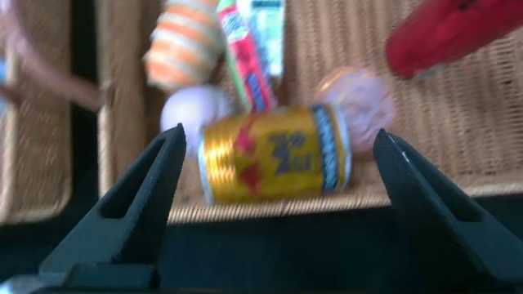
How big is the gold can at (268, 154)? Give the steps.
Physical size ≈ 10.0 cm
Edge pixels: (200, 163), (349, 145)
Apparent size = √((349 − 200)² + (163 − 145)²) = 150 px
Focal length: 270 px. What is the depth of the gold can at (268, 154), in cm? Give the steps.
Depth = focal length × physical size ÷ apparent size = 270 × 10.0 ÷ 150 = 18.0 cm
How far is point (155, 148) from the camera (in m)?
0.11
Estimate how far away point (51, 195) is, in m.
0.24
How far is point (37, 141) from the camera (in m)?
0.22
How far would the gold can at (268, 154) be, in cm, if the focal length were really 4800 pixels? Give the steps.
Depth = focal length × physical size ÷ apparent size = 4800 × 10.0 ÷ 150 = 320.0 cm
